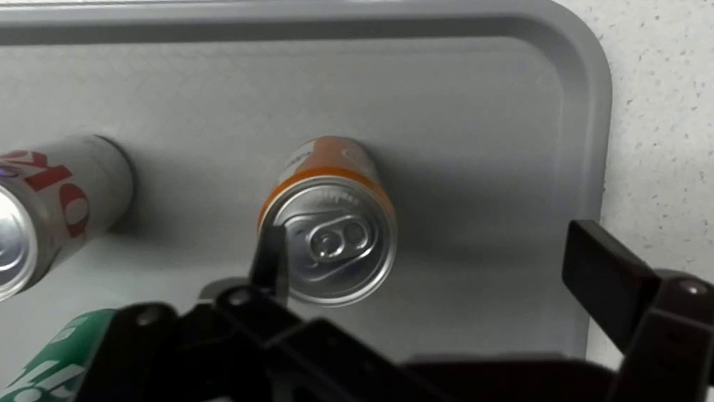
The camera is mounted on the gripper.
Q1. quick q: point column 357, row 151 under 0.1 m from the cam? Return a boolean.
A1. False

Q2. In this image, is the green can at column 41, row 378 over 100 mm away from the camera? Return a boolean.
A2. True

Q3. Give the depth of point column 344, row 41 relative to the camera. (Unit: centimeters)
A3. Depth: 28.0 cm.

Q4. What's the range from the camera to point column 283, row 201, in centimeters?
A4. The depth is 19.5 cm.

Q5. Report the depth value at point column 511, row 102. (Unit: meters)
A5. 0.293 m, roughly.

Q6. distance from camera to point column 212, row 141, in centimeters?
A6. The camera is 29.1 cm from point column 212, row 141.

